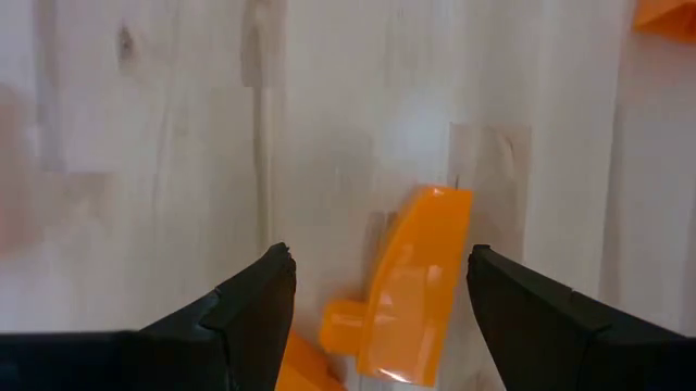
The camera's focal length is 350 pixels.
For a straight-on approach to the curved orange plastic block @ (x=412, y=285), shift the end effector 18 millimetres right and 36 millimetres down.
